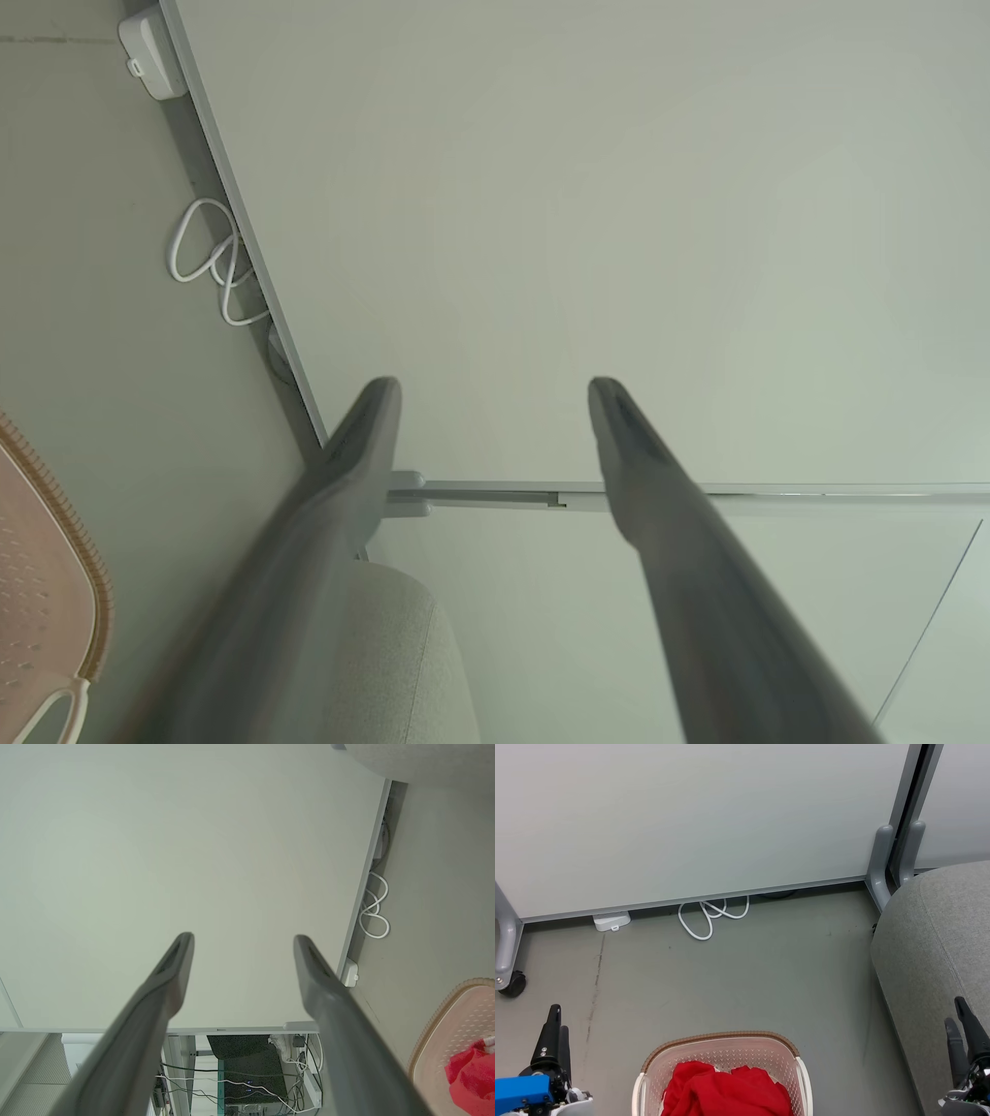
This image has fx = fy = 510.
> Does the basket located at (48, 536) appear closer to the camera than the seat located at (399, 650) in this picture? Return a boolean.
True
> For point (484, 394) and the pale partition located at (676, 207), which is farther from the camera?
point (484, 394)
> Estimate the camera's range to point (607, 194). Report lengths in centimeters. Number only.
63.0
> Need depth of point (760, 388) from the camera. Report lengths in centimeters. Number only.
76.0
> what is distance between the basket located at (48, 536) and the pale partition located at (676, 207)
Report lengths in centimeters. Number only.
70.4
